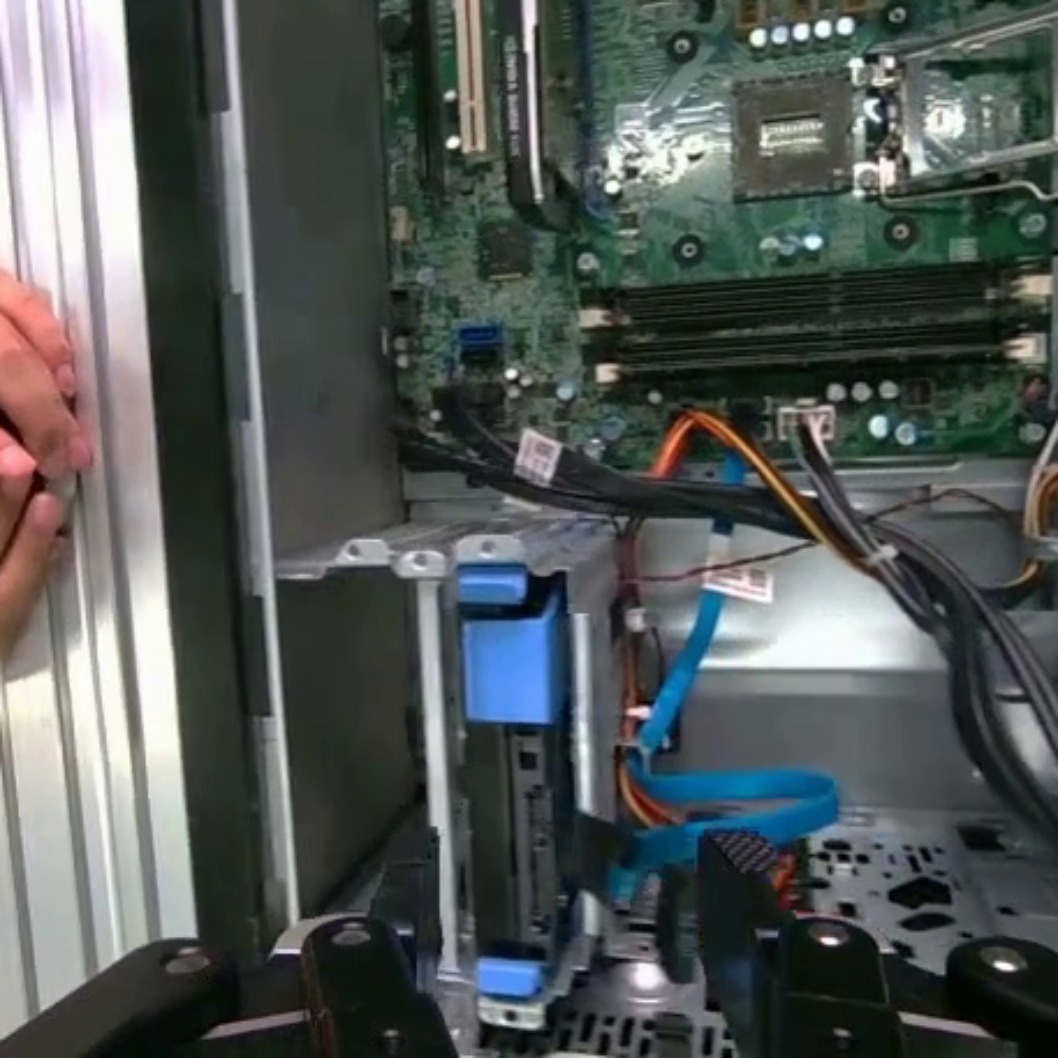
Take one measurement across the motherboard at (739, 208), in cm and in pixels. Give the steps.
Actual size ≈ 24.4 cm
Opposite edges: (390, 208), (1054, 208)
Size in the image = 1054 − 390 = 664 px
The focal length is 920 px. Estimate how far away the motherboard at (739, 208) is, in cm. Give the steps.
Depth = focal length × actual size / size in the image = 920 × 24.4 / 664 = 33.8 cm
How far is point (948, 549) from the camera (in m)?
0.34
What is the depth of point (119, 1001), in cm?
9.6
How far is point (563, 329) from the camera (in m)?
0.36
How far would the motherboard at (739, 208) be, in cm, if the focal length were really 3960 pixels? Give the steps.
Depth = focal length × actual size / size in the image = 3960 × 24.4 / 664 = 145.5 cm
